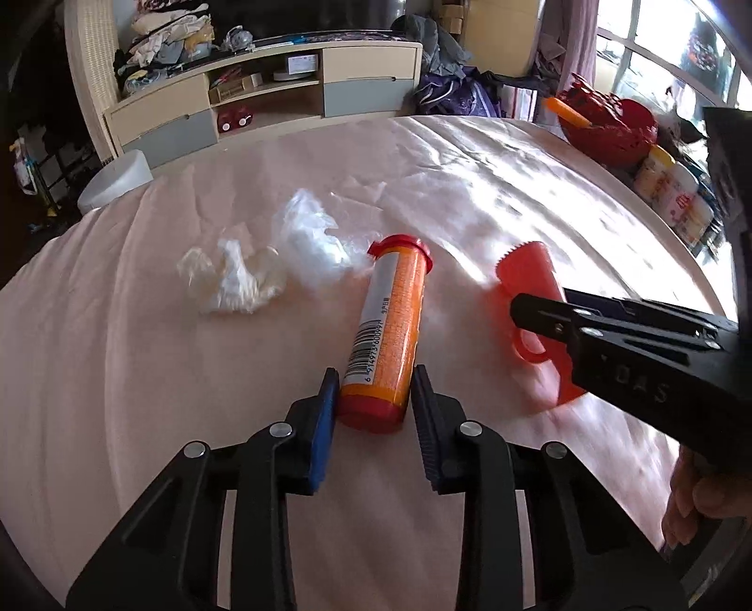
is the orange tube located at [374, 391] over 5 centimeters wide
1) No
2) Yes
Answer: 1
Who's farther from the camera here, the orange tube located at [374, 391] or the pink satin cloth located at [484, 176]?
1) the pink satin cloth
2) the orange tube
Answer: 1
